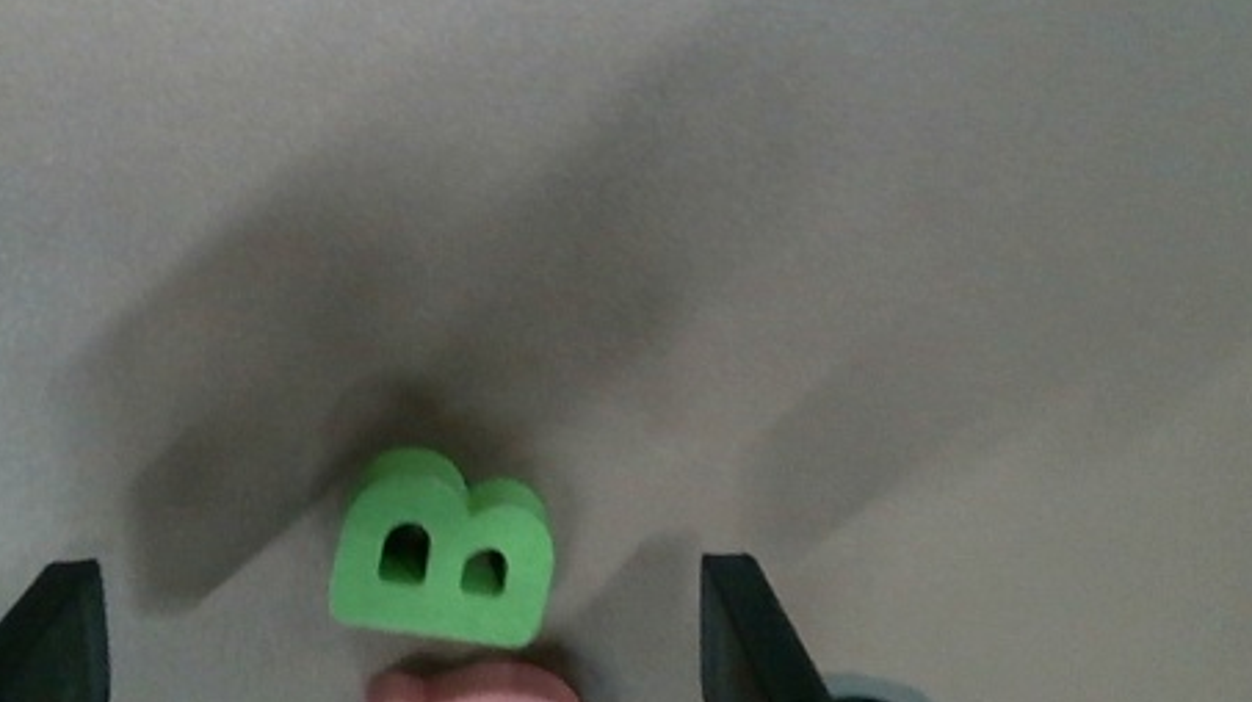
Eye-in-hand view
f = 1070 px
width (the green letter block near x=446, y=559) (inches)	1
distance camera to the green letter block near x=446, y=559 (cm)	15
